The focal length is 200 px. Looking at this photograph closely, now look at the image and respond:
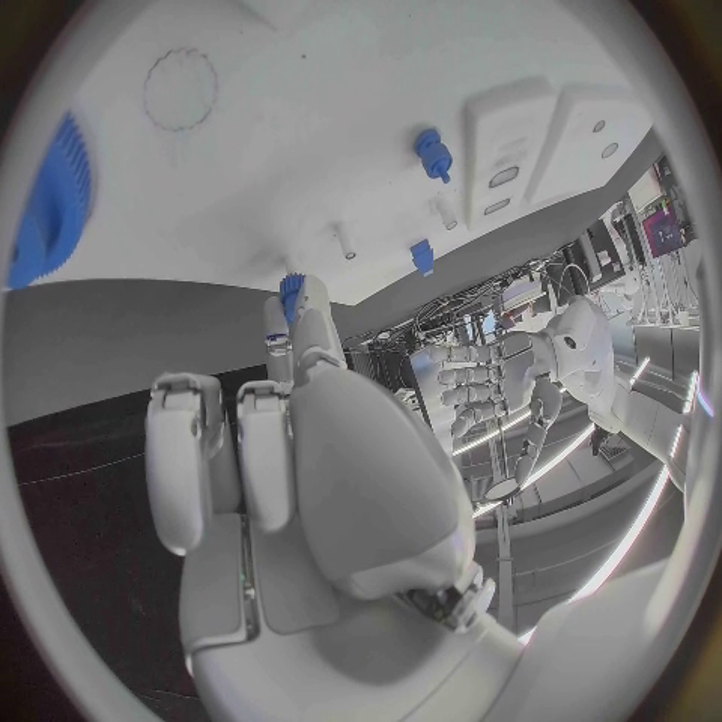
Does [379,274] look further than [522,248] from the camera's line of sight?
No

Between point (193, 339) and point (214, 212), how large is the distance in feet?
0.47

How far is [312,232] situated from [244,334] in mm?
155

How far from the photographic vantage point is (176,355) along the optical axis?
0.578 ft

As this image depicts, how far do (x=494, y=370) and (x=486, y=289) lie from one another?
1.190 ft

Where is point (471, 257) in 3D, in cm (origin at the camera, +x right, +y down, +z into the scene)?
(17.9, -12.6, 26.6)

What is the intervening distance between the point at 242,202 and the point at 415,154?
84 millimetres

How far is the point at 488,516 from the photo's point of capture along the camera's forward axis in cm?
251.8

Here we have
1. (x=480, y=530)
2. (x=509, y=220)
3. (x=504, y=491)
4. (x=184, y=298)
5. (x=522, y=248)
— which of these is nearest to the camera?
(x=184, y=298)

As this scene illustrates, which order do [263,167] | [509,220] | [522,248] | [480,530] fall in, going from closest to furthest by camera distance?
[263,167] < [509,220] < [522,248] < [480,530]

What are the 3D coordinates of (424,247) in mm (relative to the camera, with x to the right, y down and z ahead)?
(63, -81, 165)

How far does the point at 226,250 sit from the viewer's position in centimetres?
9.1

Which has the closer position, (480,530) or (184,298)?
(184,298)

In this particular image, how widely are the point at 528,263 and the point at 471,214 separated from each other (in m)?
0.52

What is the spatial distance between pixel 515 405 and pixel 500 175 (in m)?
0.24

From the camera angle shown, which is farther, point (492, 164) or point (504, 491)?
point (504, 491)

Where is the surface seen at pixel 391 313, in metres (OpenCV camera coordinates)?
(0.083, -0.084, 0.443)

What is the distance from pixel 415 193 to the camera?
107 millimetres

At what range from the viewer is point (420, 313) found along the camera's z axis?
1.789 feet

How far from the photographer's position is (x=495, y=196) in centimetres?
10.9

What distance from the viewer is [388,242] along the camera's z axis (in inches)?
6.07

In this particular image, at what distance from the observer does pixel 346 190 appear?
0.296 ft

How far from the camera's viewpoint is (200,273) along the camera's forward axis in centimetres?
9.5
